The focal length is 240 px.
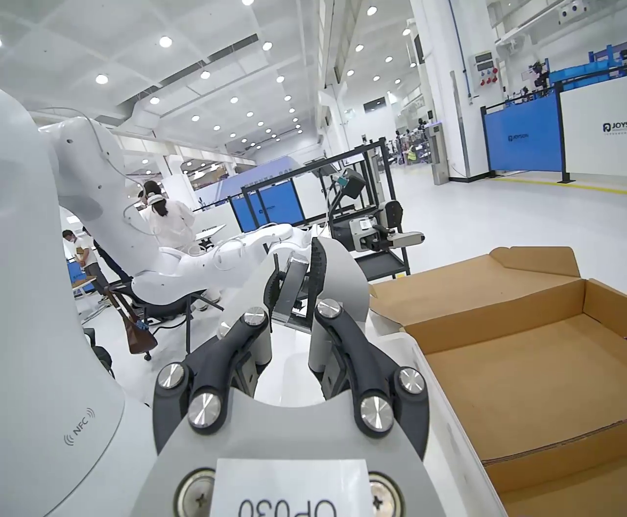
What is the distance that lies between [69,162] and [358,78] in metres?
6.38

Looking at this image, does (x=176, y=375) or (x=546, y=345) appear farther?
(x=546, y=345)

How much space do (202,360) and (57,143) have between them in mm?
433

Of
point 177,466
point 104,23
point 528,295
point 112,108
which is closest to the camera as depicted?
point 177,466

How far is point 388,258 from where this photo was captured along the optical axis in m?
1.47

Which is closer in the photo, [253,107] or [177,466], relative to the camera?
[177,466]

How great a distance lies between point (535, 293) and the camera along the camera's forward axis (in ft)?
1.19

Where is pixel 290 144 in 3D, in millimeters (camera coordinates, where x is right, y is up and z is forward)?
(-292, 2666, 5673)

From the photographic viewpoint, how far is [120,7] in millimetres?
2447

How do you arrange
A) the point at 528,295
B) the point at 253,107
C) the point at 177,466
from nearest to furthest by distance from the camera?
the point at 177,466 < the point at 528,295 < the point at 253,107

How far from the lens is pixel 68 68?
287.0 centimetres

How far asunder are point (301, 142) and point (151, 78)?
123.03 inches

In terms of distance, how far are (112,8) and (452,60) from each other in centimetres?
417.6

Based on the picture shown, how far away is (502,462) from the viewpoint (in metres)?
0.20

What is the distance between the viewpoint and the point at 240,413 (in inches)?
2.42

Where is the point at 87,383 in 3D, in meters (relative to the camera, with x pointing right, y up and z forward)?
(-0.231, -0.137, 0.247)

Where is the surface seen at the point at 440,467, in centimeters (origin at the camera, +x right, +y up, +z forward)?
(16.2, -24.7, 26.1)

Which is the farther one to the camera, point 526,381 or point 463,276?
point 463,276

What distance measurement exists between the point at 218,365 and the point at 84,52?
472.0 centimetres

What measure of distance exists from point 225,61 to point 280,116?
70.91 inches

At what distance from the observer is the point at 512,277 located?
0.45m

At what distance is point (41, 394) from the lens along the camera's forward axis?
7.81 inches

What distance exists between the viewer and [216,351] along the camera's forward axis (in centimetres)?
7.6
